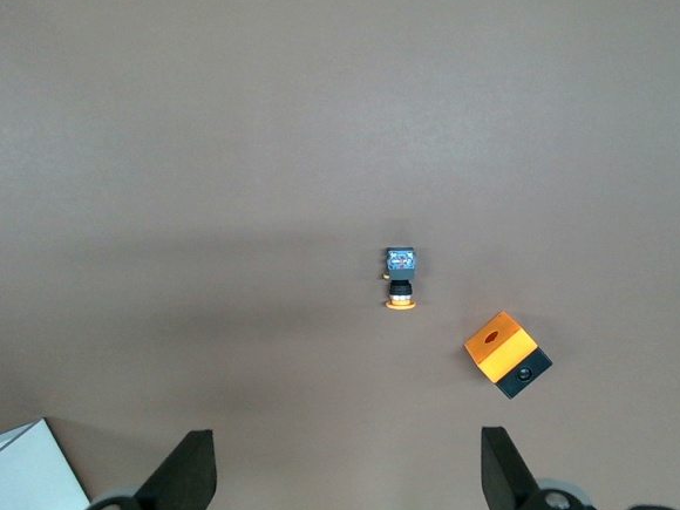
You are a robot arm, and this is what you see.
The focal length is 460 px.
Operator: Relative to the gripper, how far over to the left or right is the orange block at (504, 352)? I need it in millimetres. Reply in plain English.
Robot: The horizontal offset in the image from the tool tip to the orange block at (504, 352) is 169 millimetres to the right.
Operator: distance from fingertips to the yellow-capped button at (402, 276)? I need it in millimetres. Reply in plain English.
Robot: Measured from the fingertips, the yellow-capped button at (402, 276) is 415 millimetres away.
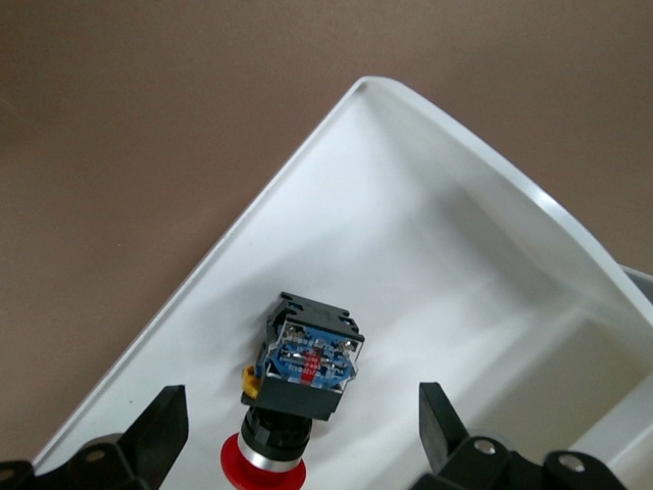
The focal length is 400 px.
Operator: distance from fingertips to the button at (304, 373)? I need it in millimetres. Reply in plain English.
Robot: Measured from the fingertips, the button at (304, 373) is 15 millimetres away.
